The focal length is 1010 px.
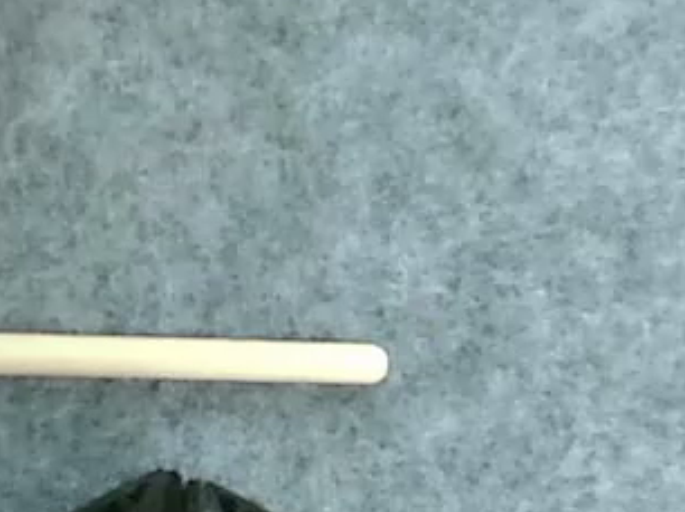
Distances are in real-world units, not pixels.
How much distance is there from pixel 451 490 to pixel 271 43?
70 millimetres

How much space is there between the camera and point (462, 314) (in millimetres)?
146

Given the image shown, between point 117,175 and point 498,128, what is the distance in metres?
0.056

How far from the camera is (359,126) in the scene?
0.150 metres

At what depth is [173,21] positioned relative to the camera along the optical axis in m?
0.149

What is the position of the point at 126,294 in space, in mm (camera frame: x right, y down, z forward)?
(-30, 5, 140)

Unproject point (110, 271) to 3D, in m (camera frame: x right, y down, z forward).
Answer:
(-0.033, 0.002, 0.140)

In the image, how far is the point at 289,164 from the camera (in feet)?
0.483

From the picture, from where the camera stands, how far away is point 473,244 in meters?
0.149

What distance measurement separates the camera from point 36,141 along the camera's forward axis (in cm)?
14.2

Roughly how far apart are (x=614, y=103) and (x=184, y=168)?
0.065m

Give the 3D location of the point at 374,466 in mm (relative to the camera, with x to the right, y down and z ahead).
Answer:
(5, 29, 140)

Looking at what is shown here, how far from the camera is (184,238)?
5.62 inches

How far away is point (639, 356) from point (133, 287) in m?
0.073

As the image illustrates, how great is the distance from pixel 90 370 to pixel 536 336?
0.208ft

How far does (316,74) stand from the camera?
15.1 cm

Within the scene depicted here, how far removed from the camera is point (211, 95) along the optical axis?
0.148 m

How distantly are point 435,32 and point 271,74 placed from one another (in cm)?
2.5
